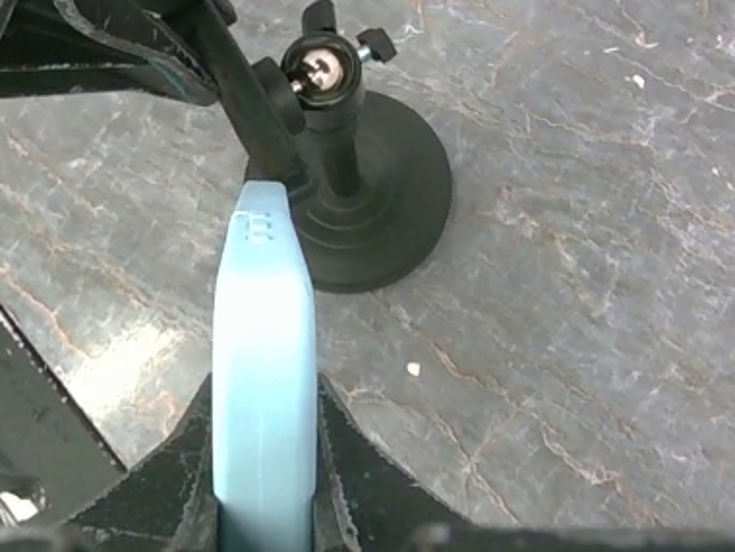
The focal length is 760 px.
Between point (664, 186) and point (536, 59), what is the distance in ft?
0.33

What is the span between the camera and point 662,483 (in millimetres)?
392

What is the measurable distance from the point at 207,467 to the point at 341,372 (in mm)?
309

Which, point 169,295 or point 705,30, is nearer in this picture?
point 169,295

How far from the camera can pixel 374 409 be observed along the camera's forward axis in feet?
1.30

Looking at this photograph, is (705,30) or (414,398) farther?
(705,30)

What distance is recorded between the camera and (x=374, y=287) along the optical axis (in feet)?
1.34

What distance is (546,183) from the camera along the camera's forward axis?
1.391ft

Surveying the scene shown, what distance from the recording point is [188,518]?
0.08 m

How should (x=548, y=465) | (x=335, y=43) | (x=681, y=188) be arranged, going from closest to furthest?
(x=335, y=43), (x=548, y=465), (x=681, y=188)

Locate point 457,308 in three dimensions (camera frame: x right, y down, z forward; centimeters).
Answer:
(4.6, 1.7, 40.9)

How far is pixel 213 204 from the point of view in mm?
421

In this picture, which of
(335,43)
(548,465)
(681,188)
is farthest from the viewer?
(681,188)

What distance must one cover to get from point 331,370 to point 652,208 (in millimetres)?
192

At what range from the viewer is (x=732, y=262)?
1.363 feet

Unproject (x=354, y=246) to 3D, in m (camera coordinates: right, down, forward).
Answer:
(-0.007, -0.015, 0.397)

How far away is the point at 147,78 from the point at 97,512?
0.577ft

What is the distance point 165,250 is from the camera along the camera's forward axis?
41.5 cm

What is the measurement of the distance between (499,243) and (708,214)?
110mm

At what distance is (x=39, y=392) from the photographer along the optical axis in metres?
0.40

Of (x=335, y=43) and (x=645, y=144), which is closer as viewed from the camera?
(x=335, y=43)

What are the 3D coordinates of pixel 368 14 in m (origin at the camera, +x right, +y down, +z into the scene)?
(0.000, -0.153, 0.445)
